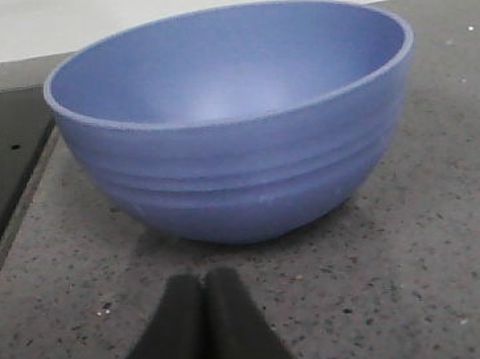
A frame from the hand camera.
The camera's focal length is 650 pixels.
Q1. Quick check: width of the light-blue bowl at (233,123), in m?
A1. about 0.122 meters

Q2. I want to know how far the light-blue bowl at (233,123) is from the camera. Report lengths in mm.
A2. about 199 millimeters

